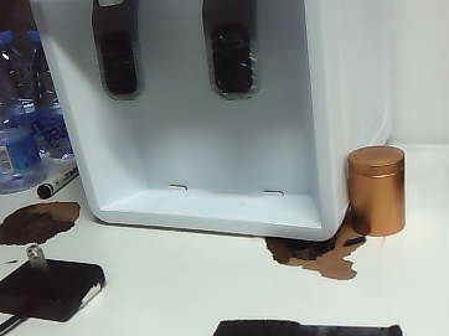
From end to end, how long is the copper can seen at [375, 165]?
Probably 74 millimeters.
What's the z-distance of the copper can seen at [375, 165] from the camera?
Its depth is about 449 millimeters.
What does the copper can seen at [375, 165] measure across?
Looks like 44 millimeters.
